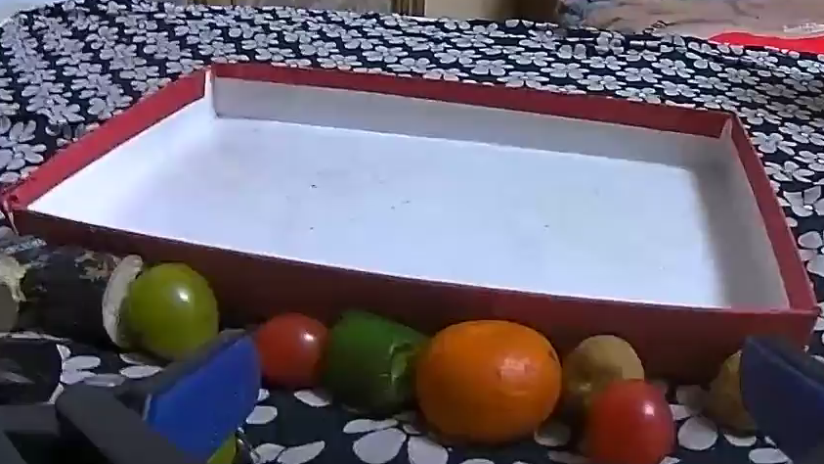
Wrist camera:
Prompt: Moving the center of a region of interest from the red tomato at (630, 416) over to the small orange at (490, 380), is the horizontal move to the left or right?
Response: left

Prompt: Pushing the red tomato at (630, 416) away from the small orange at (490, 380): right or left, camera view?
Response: right

